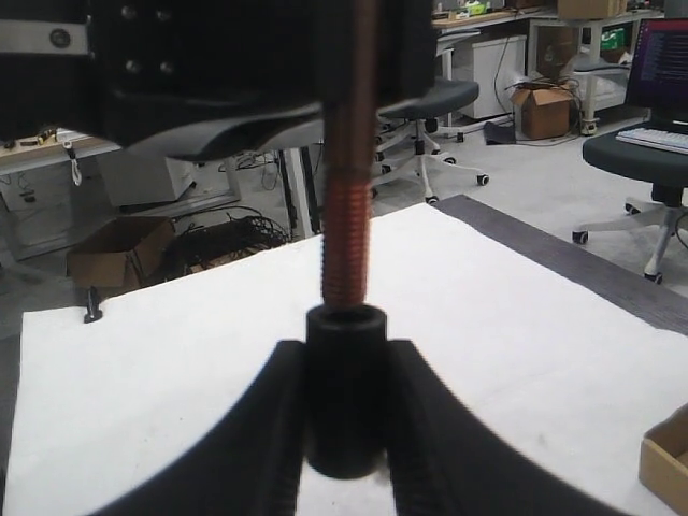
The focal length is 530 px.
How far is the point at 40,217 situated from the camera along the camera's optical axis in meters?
3.180

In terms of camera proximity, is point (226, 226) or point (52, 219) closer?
point (226, 226)

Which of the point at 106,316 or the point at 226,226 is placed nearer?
the point at 106,316

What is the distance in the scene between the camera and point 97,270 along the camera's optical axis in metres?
2.050

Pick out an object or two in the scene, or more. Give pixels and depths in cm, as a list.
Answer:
- bolt [346,215]: 9.8 cm
- sleeve [346,366]: 10.4 cm

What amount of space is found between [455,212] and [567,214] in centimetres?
171.2

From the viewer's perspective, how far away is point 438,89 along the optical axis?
2.637 meters

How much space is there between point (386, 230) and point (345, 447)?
2.276 ft

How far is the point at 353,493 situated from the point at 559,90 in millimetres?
3279

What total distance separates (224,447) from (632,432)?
0.441m

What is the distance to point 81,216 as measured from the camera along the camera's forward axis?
3114 millimetres

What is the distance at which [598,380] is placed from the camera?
1.560 feet

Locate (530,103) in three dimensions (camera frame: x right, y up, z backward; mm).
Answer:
(1138, 795, -3246)

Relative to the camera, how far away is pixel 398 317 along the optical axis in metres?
0.594

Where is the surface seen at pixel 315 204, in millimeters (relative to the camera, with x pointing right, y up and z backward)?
(-123, 126, -2276)

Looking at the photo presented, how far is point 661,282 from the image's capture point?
181.4 centimetres

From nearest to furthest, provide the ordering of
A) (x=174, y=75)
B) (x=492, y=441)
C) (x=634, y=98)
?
(x=492, y=441) → (x=174, y=75) → (x=634, y=98)

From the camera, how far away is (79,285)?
2.120 m
